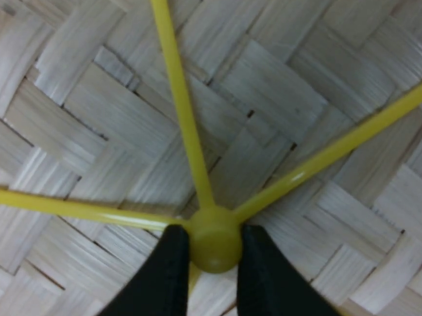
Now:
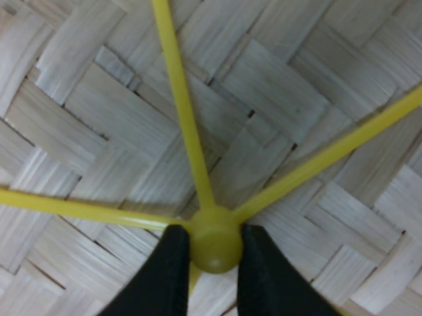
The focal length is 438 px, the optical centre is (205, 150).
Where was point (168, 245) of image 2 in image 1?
on the gripper
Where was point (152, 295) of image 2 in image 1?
on the gripper
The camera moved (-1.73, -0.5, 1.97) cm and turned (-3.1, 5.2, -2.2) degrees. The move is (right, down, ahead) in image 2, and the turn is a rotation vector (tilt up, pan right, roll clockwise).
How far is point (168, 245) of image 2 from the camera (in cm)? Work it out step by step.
Same point in image 1: it moves with the camera, so can't triangulate
Depth by eye ≈ 10.0 cm
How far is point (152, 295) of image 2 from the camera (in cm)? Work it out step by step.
Same point in image 1: it moves with the camera, so can't triangulate
Depth by eye ≈ 8.1 cm
